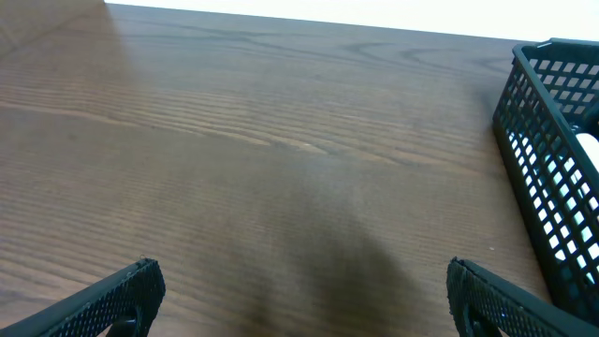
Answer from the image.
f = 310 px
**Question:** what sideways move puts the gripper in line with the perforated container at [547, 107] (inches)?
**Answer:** Probably 7.7 inches right.

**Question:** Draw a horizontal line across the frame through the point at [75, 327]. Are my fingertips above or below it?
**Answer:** In the frame, the fingertips are above the point at [75, 327].

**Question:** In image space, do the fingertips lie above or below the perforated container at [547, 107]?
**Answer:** In the 2D image, the fingertips are below the perforated container at [547, 107].

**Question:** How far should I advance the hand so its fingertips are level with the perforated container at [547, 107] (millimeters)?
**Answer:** Still 164 millimeters.

